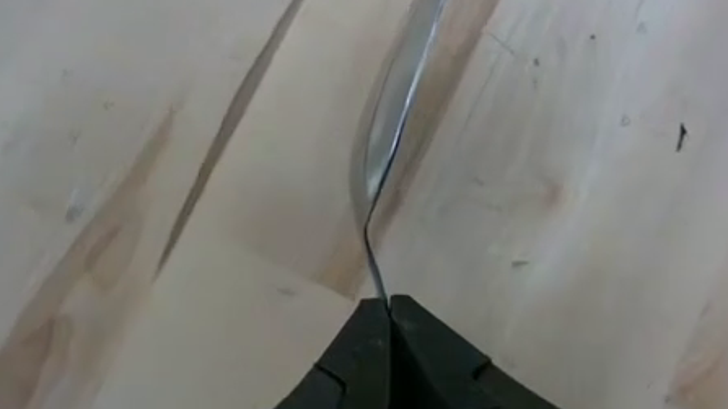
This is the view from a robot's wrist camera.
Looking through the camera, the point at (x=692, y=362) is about 14.2 centimeters away.
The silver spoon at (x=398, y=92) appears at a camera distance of 13.1 centimeters.
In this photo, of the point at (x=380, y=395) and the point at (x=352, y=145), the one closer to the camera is the point at (x=380, y=395).
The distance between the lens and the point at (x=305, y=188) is 12.5 centimeters.
